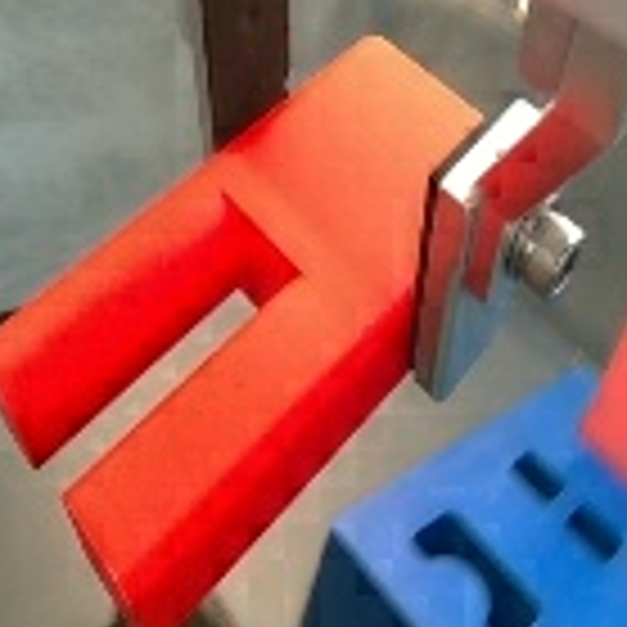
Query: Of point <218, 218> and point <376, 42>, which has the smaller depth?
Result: Point <218, 218>.
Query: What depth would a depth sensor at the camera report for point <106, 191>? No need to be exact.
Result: 44cm.
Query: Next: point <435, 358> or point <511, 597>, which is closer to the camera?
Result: Point <435, 358>.
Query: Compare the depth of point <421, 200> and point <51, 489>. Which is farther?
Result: Point <51, 489>.
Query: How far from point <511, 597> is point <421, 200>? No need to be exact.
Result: 20cm.
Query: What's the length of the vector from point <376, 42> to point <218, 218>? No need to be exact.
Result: 5cm.
